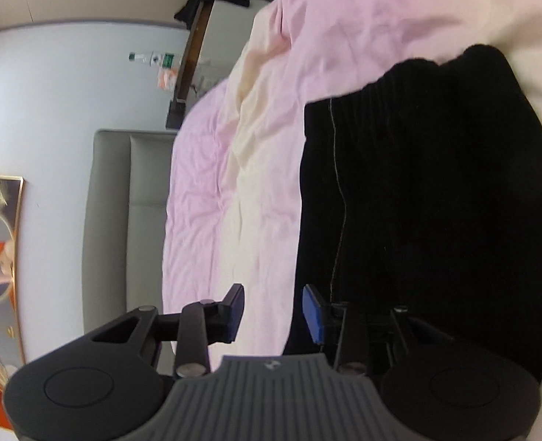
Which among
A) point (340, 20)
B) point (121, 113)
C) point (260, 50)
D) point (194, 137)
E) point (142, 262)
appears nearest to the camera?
point (340, 20)

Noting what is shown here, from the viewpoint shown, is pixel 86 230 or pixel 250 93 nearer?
pixel 250 93

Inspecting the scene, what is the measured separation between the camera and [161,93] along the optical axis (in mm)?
1303

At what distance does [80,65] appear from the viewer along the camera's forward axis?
1.141m

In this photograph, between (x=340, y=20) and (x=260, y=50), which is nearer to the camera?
(x=340, y=20)

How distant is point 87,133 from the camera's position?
114.3 centimetres

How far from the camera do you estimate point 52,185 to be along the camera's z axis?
3.442ft

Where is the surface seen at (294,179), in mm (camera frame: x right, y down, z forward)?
(26, -46, 307)

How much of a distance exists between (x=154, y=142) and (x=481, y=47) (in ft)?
3.783

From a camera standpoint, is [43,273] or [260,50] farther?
[43,273]

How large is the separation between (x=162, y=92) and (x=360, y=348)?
1.556 meters

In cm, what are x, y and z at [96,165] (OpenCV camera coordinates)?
(-76.9, -24.5, 104.1)

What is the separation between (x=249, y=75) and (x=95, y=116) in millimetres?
1197

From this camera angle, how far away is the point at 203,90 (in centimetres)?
114.2

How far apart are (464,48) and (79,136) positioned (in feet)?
4.981

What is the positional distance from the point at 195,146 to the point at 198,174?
73 mm

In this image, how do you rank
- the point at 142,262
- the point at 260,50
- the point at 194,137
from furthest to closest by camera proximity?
the point at 142,262
the point at 194,137
the point at 260,50

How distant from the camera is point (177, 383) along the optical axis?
5.1 cm

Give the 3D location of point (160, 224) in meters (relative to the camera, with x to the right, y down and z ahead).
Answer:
(-0.404, 0.012, 0.971)

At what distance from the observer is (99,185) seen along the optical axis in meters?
1.026

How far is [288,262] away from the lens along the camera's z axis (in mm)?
312

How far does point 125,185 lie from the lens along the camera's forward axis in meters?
1.049

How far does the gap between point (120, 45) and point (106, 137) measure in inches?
27.28
